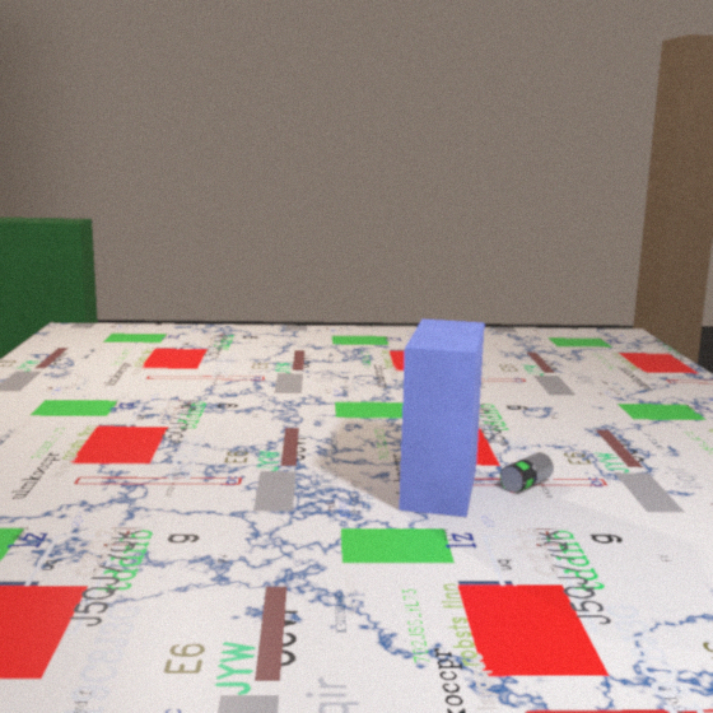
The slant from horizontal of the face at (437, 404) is 90 degrees.
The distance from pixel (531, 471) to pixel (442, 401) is 13.2 cm.
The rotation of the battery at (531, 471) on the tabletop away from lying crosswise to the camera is 46 degrees.
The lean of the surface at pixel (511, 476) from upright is 0 degrees.
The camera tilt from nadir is 75 degrees.
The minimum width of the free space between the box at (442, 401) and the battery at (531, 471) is 2.4 cm.
